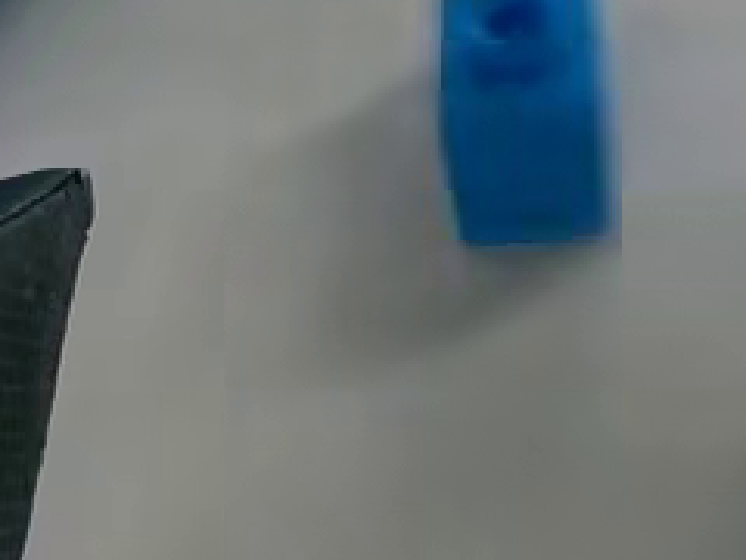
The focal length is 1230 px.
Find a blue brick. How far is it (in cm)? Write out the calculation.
Location: (523, 91)
Opposite edges: (442, 70), (600, 61)
Apparent size = √((600 − 442)² + (70 − 61)²) = 158 px
Actual size ≈ 1.4 cm
Distance from the camera = focal length × actual size / apparent size = 1230 × 1.4 / 158 = 10.9 cm
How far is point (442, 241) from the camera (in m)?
0.128
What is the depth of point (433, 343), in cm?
11.9
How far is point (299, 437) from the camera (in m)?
0.113
